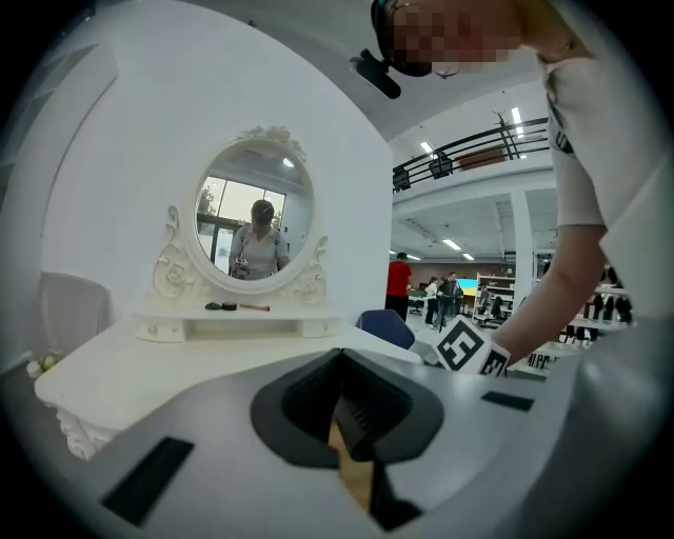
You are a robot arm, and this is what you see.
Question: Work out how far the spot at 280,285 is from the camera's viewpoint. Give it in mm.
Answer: 586 millimetres

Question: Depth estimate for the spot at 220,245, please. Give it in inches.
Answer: 19.2 inches

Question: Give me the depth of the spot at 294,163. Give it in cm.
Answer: 59.4 centimetres

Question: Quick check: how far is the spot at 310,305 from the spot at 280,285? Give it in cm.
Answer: 15.2 centimetres

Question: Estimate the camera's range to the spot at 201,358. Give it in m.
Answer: 0.296 metres

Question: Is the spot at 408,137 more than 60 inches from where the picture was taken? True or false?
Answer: True

